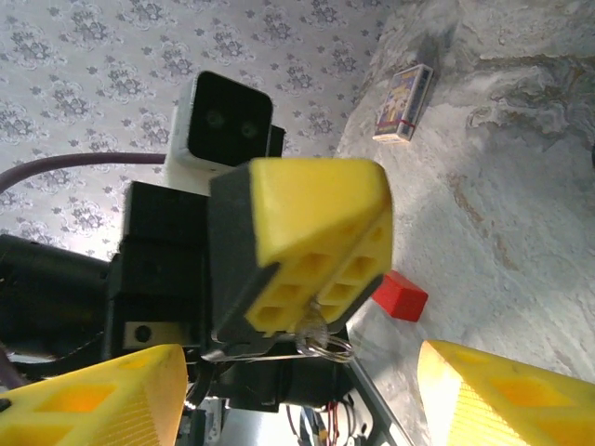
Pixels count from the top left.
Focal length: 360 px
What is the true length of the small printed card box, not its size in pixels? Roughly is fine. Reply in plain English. Tip to tip, the small printed card box measures about 94 mm.
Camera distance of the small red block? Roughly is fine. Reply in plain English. The small red block sits 320 mm from the camera.
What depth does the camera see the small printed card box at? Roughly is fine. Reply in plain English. From the lens, the small printed card box is about 430 mm away.
